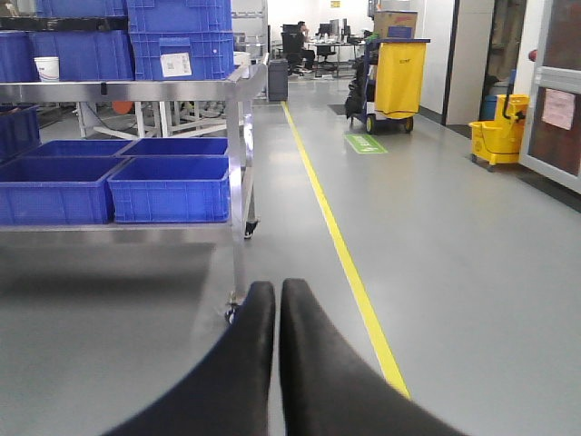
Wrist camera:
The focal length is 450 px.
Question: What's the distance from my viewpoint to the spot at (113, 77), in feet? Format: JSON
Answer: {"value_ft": 5.0}

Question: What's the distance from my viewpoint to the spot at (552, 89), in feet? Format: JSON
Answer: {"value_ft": 9.4}

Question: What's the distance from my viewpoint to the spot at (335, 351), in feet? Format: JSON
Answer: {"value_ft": 0.3}

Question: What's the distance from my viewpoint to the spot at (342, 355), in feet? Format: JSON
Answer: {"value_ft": 0.3}

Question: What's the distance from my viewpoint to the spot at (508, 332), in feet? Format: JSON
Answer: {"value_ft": 5.3}

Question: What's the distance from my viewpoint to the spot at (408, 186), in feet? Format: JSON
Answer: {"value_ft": 10.1}

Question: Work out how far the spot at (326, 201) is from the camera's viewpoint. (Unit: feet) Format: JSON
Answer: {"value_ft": 9.3}

